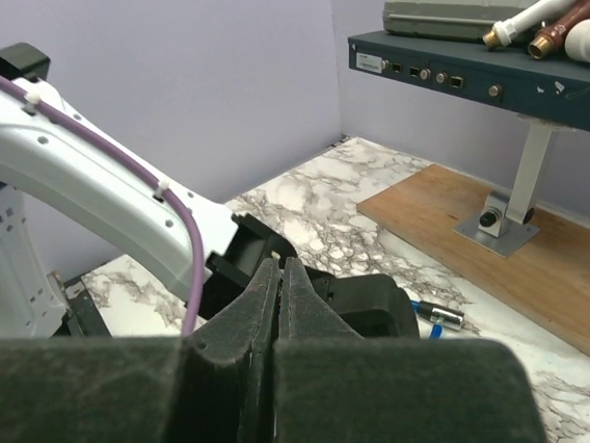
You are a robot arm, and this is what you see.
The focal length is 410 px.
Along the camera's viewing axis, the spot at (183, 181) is 33.5 in out.
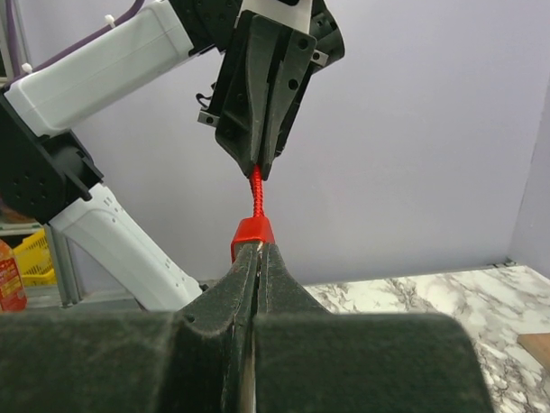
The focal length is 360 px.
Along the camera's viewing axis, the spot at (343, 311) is 27.2 in out.
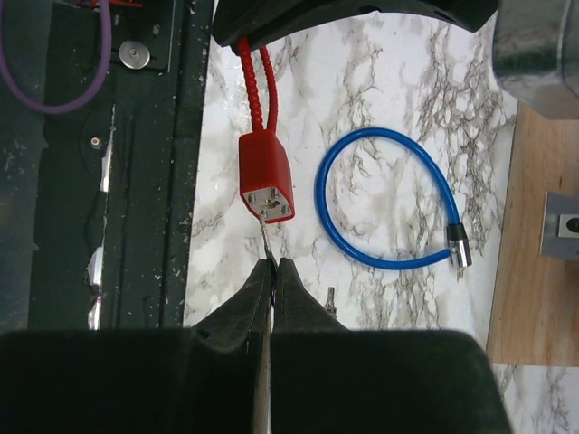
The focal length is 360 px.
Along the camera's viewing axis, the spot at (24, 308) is 13.5 in out.
